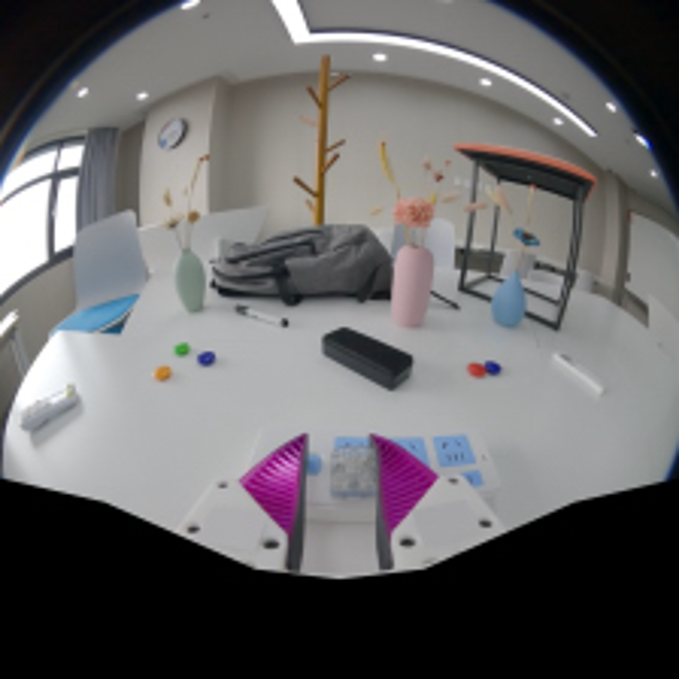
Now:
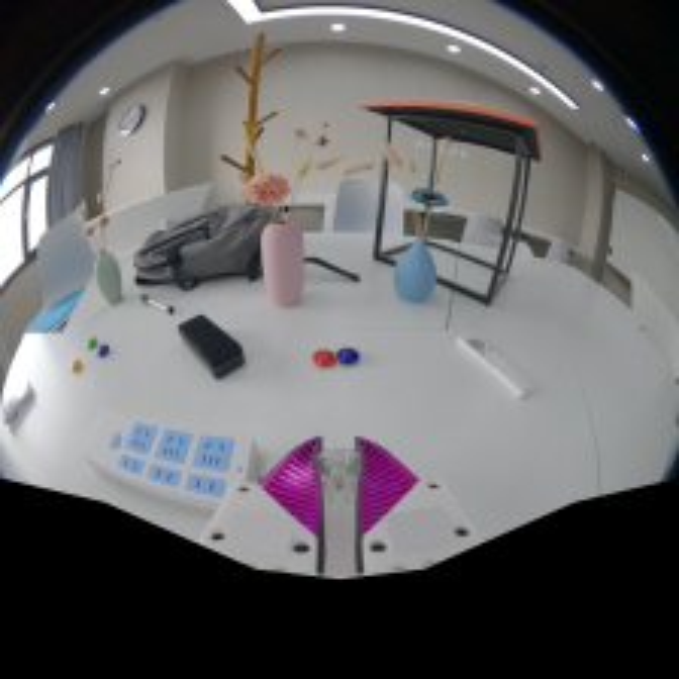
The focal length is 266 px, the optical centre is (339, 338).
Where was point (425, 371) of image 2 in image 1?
[544, 379]
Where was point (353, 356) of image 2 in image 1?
[495, 368]
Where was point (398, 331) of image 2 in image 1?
[512, 350]
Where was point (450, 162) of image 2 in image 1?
[484, 198]
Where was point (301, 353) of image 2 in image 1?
[452, 366]
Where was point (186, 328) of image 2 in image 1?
[335, 339]
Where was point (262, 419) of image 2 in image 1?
[454, 422]
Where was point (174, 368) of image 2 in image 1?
[327, 379]
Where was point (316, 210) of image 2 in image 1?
hidden
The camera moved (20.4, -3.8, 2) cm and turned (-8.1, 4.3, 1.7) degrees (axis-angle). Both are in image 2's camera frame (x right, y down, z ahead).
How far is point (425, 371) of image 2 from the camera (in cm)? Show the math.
Same point in image 1: (544, 379)
Lens distortion: too large to triangulate
Estimated depth ≈ 36.2 cm
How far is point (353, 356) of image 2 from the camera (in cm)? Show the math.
Same point in image 1: (495, 368)
Lens distortion: too large to triangulate
Estimated depth ≈ 36.6 cm
